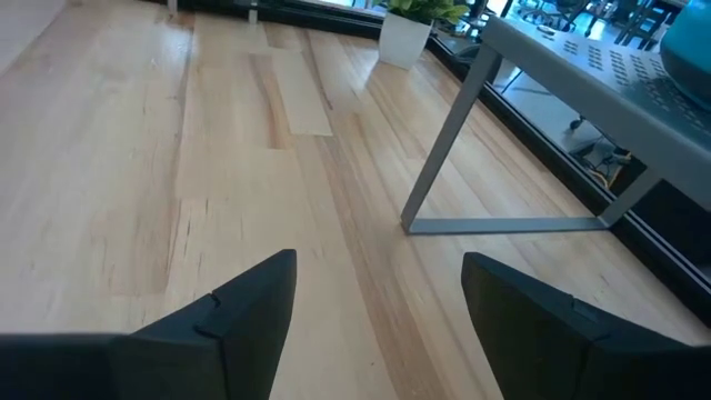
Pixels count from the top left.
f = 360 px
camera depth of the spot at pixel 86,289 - 0.185 meters
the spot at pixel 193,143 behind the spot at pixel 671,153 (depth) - 0.182 meters
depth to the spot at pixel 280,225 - 0.250 meters
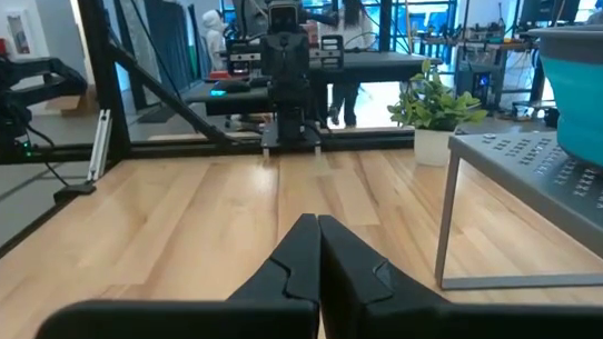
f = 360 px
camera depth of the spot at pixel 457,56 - 3.962 meters
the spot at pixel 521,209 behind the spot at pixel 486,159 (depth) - 0.248 meters
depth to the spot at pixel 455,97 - 0.623 meters
